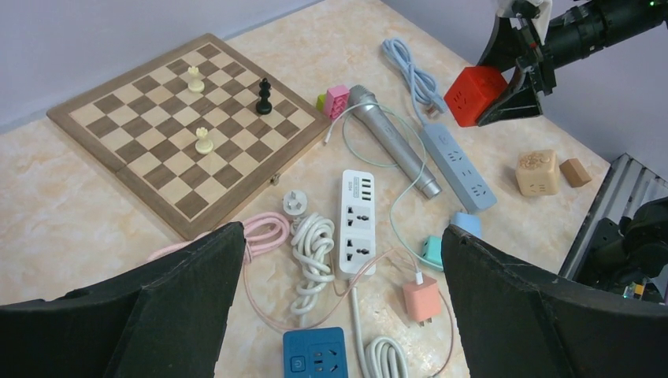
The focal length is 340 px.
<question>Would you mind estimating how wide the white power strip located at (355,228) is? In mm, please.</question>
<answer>51 mm</answer>
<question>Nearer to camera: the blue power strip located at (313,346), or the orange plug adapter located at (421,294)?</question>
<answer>The blue power strip</answer>
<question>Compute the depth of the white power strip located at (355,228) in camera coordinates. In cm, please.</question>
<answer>46.5 cm</answer>
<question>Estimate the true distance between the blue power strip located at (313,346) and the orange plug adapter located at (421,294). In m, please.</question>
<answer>0.164 m</answer>
